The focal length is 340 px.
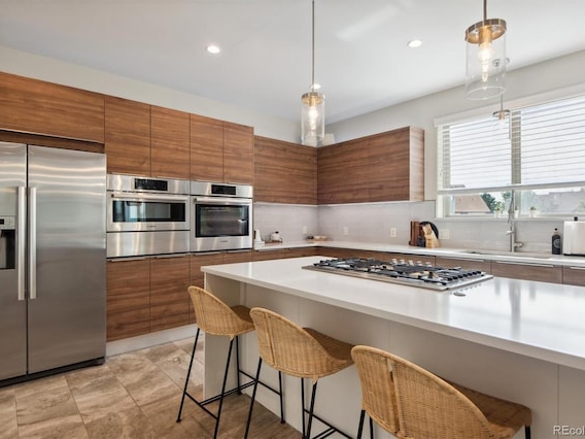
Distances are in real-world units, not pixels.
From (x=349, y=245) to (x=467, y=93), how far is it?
252 centimetres

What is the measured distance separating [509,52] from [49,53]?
3994 millimetres

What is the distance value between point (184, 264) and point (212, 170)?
3.35 feet

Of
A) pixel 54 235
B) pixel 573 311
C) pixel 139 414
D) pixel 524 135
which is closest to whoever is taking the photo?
pixel 573 311

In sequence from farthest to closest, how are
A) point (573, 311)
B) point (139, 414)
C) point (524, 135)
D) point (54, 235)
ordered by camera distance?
point (524, 135) > point (54, 235) > point (139, 414) > point (573, 311)

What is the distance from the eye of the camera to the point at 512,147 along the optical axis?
335 centimetres

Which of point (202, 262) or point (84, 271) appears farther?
point (202, 262)

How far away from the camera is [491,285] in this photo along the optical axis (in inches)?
63.0

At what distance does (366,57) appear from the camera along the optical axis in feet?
9.84

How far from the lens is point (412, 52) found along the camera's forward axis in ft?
9.48

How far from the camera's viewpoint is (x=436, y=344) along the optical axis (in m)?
1.33

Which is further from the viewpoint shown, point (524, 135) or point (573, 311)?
point (524, 135)

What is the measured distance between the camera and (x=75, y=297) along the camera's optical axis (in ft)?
8.82

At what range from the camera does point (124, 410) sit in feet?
7.04

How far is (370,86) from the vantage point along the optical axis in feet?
12.0

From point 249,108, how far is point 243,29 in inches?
74.3

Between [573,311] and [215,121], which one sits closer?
[573,311]

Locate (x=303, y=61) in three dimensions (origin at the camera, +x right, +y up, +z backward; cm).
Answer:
(10, 145, -309)

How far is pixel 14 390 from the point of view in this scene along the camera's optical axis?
2410 millimetres

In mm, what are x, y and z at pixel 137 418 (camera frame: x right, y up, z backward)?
(-955, -1226, -2060)

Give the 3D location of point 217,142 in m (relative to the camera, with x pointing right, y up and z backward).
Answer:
(-0.81, 0.83, -3.62)

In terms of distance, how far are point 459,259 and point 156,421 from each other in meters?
2.67

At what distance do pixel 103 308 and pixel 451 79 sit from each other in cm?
396
